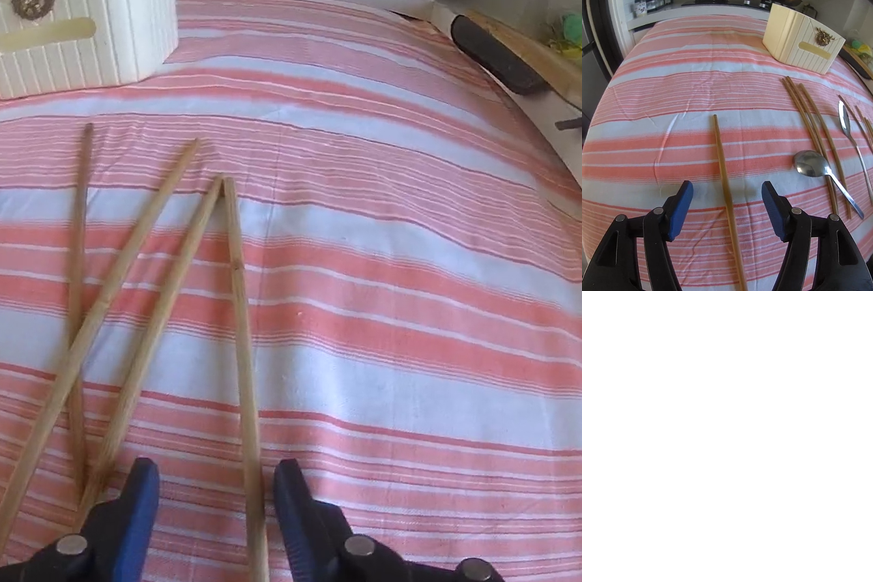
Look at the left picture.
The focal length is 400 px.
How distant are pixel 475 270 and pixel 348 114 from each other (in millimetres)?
147

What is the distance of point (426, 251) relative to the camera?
0.635 ft

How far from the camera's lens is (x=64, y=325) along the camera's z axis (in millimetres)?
142

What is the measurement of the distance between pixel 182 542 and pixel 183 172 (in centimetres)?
17.8

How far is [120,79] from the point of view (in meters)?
0.268

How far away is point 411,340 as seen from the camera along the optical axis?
0.161 metres

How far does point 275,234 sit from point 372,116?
0.153 metres

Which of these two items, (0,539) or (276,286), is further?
(276,286)

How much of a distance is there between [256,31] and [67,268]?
0.360 metres

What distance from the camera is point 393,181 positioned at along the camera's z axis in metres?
0.225

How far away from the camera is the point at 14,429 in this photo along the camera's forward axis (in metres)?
0.112

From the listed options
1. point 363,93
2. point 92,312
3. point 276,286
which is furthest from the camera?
point 363,93

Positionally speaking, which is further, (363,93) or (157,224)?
(363,93)

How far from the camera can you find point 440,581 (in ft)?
0.217

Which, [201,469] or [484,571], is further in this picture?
[201,469]

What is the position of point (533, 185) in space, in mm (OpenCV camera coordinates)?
(192, -89, 266)

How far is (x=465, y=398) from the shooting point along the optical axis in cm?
14.8

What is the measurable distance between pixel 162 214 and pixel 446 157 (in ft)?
0.640

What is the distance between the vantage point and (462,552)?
0.111 metres

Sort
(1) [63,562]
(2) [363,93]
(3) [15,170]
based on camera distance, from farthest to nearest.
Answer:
(2) [363,93], (3) [15,170], (1) [63,562]

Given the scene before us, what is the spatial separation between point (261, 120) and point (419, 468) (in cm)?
21.9

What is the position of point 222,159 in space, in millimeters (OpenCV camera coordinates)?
(-36, -75, 216)

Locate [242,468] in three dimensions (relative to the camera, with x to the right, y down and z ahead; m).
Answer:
(-0.015, 0.057, 0.120)
